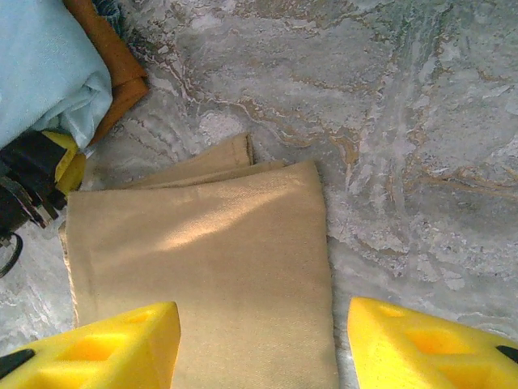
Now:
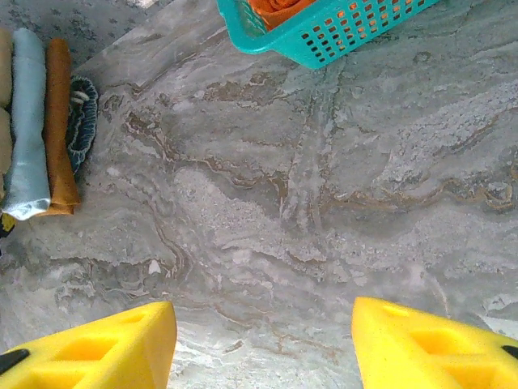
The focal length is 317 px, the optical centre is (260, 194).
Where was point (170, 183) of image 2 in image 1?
[194, 131]
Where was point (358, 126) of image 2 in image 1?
[477, 69]
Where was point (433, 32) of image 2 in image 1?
out of view
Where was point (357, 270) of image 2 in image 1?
[451, 270]
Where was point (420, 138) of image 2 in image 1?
out of view
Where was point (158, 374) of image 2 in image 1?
on the gripper
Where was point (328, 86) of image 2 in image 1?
[433, 0]
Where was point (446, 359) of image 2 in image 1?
on the gripper
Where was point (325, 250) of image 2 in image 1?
[408, 239]
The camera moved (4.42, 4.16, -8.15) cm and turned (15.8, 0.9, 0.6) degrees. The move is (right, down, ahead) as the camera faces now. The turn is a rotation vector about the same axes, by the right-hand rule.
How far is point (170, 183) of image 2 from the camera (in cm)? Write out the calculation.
Same point in image 1: (194, 131)
Lens distortion: small
With the camera's turn undone = (194, 131) rotated by (-15.8, -0.9, -0.6) degrees = (190, 220)
Shift in y = 220 − 183 = 37 px
Pixels from centre = 220 − 194 = 26 px
Depth = (focal length × move down − pixels from centre × move ahead) ÷ shift = (317 × 4.16 − 26 × (-8.15)) ÷ 37 = (1318.72 − (-211.9)) ÷ 37 = 1530.62 ÷ 37 = 41.4 cm
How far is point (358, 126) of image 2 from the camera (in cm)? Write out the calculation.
Same point in image 1: (477, 69)
Lens distortion: small
With the camera's turn undone = (477, 69) rotated by (-15.8, -0.9, -0.6) degrees = (455, 161)
Shift in x = 455 − 358 = 97 px
Pixels from centre = 455 − 260 = 195 px
Depth = (focal length × move right − pixels from centre × move ahead) ÷ shift = (317 × 4.42 − 195 × (-8.15)) ÷ 97 = (1401.14 − (-1589.25)) ÷ 97 = 2990.39 ÷ 97 = 30.8 cm
